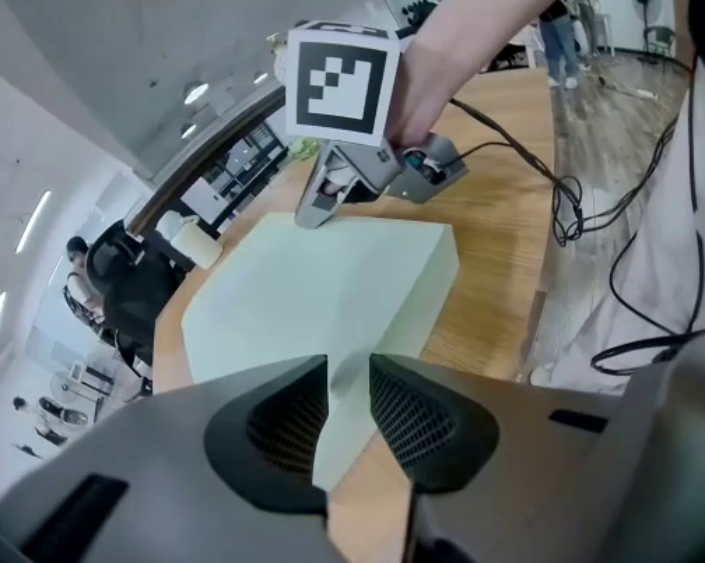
Is the distance from the camera to pixel column 392, row 372 smaller than the distance from the camera to pixel column 337, row 240?
1: No 2: Yes
2
Along the viewing direction, how far away is pixel column 403, row 119?
1: 5.9 cm 2: 12.3 cm
2
How much further away from here is pixel column 511, row 315 than pixel column 392, row 84?
1: 5.9 cm 2: 3.5 cm 3: 9.9 cm
1
How far does the camera sit from pixel column 410, row 405?
1: 8.2 cm 2: 17.6 cm 3: 37.6 cm
1
Please tell me the depth of pixel column 311, row 299 as seen from the camera.
1: 23.4 cm 2: 16.0 cm 3: 34.3 cm
2
What's the as-the-crow-flies distance from pixel column 392, row 372 to pixel column 337, row 240?
1: 12.9 cm 2: 19.8 cm
1
